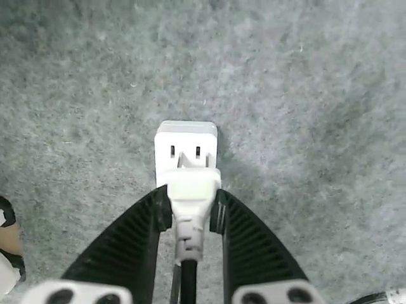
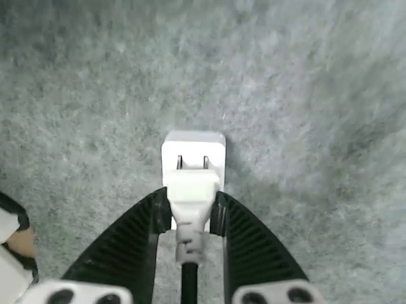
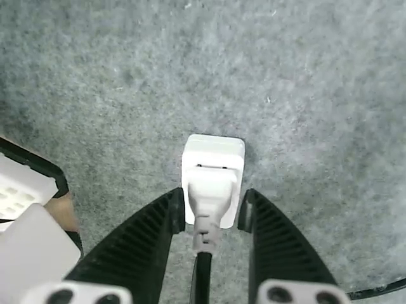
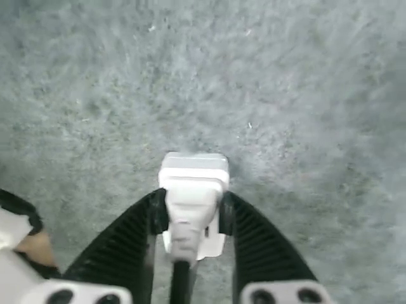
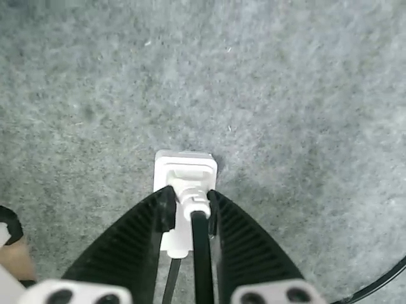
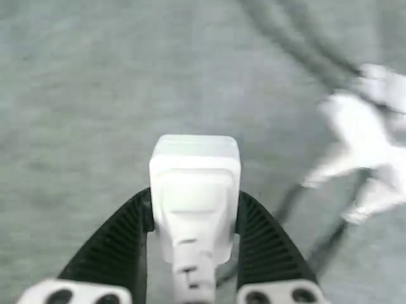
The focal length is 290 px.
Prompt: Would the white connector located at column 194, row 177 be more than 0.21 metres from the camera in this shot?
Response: No.

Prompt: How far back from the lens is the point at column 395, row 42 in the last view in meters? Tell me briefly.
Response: About 0.208 metres from the camera.

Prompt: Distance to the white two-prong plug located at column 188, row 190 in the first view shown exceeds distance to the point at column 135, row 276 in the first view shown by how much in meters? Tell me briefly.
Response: 0.041 metres, approximately.

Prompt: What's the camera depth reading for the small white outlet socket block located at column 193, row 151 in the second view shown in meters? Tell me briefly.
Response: 0.133 metres, roughly.

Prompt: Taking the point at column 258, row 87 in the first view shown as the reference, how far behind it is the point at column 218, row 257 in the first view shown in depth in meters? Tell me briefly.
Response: About 0.055 metres further away.

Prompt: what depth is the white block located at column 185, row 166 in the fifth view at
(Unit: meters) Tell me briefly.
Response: 0.135 metres.

